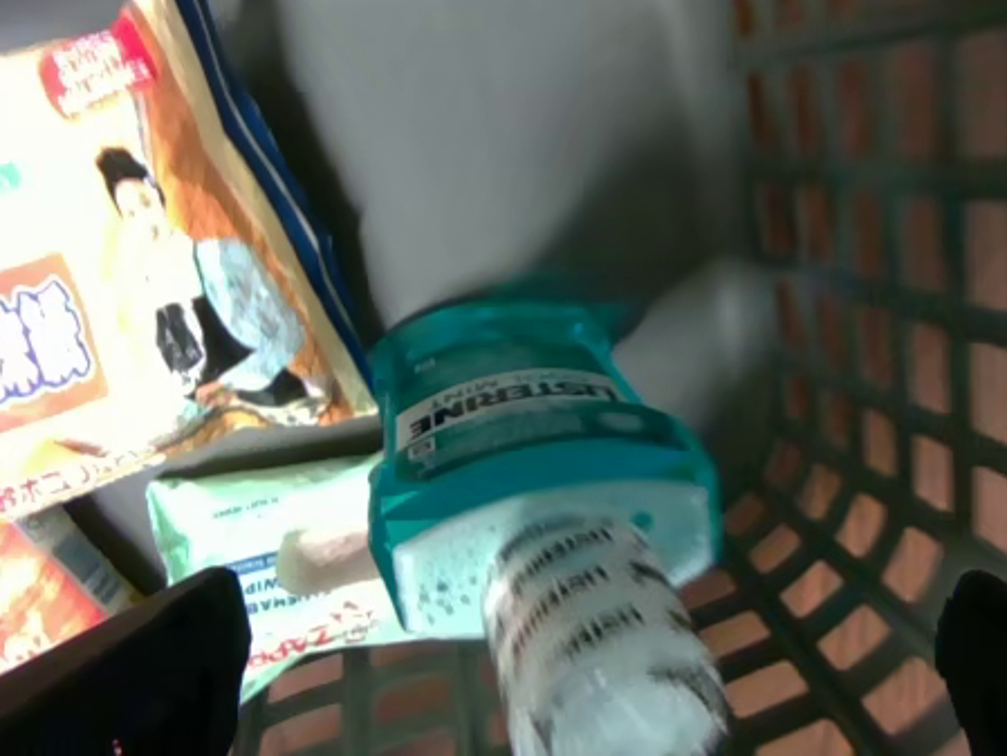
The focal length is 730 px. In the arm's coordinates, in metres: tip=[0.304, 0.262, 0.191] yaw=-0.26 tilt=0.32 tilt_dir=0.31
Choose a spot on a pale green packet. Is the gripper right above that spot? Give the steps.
Pale green packet: at (220, 517)
Spot straight below the gripper: (515, 456)
Error right in the image ≈ -0.079 m
Error up in the image ≈ -0.058 m
Image right, in the arm's axes = (cos(yaw), sin(yaw)) = (cos(-0.26), sin(-0.26)) = (0.966, -0.257)
Image up, in the arm's axes = (-sin(yaw), cos(yaw)) = (0.257, 0.966)
Move = error right × image right + error up × image up = -0.079 × (0.966, -0.257) + (-0.058) × (0.257, 0.966) = (-0.091, -0.036) m
New position = tip + move = (0.304, 0.262) + (-0.091, -0.036) = (0.213, 0.226) m
Length of the move = √((-0.091)² + (-0.036)²) = 0.098 m
Lined up (within 0.02 m)? 0.098 ≥ 0.02, so no
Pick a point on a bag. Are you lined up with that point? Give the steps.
Bag: at (106, 299)
Spot straight below the gripper: (515, 456)
Error right in the image ≈ -0.093 m
Error up in the image ≈ 0.018 m
Image right, in the arm's axes = (cos(yaw), sin(yaw)) = (cos(-0.26), sin(-0.26)) = (0.966, -0.257)
Image up, in the arm's axes = (-sin(yaw), cos(yaw)) = (0.257, 0.966)
Move = error right × image right + error up × image up = -0.093 × (0.966, -0.257) + 0.018 × (0.257, 0.966) = (-0.085, 0.041) m
New position = tip + move = (0.304, 0.262) + (-0.085, 0.041) = (0.219, 0.303) m
Length of the move = √((-0.085)² + 0.041²) = 0.094 m
Lined up (within 0.02 m)? 0.094 ≥ 0.02, so no
